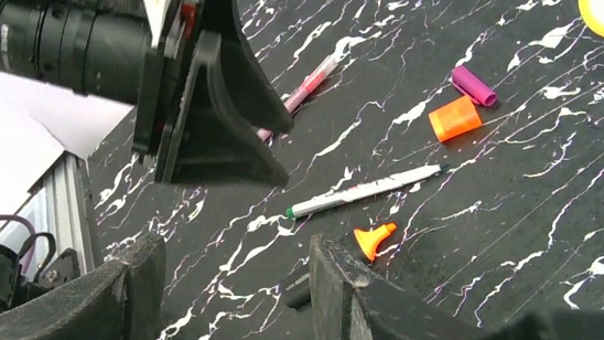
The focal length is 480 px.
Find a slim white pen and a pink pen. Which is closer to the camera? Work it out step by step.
Slim white pen: at (332, 200), depth ≈ 38.0 cm
Pink pen: at (315, 78), depth ≈ 46.4 cm
Depths: 38.0 < 46.4
Closer to the camera: slim white pen
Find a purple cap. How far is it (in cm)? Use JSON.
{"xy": [467, 84], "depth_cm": 35.1}
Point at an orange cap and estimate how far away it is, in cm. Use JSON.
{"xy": [455, 119], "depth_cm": 33.9}
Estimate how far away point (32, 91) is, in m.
0.69
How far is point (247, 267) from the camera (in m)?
0.41
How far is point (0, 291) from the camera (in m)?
0.46
